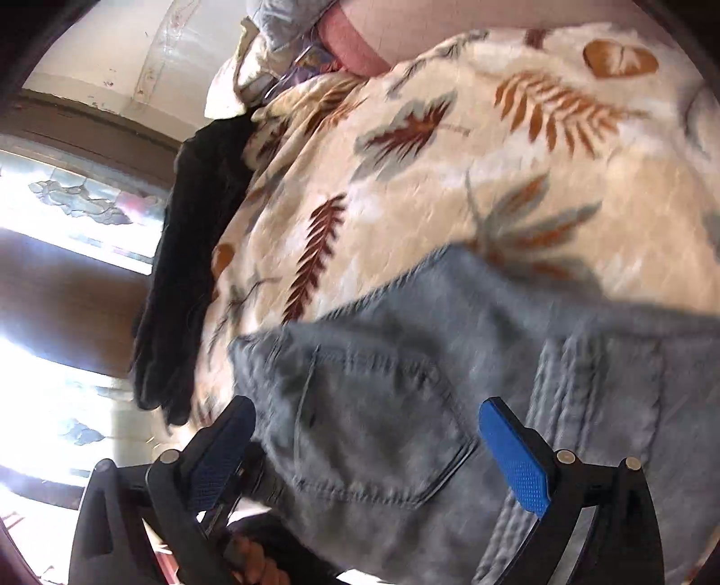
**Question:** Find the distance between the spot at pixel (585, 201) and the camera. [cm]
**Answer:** About 13.8 centimeters

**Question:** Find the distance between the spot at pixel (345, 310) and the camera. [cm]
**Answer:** About 24.0 centimeters

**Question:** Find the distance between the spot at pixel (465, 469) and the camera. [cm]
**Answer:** About 14.3 centimeters

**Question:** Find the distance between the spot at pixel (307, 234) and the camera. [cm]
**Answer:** About 32.0 centimeters

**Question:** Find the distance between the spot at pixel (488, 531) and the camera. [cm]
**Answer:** About 12.1 centimeters

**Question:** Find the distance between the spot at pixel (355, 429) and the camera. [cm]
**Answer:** About 18.2 centimeters

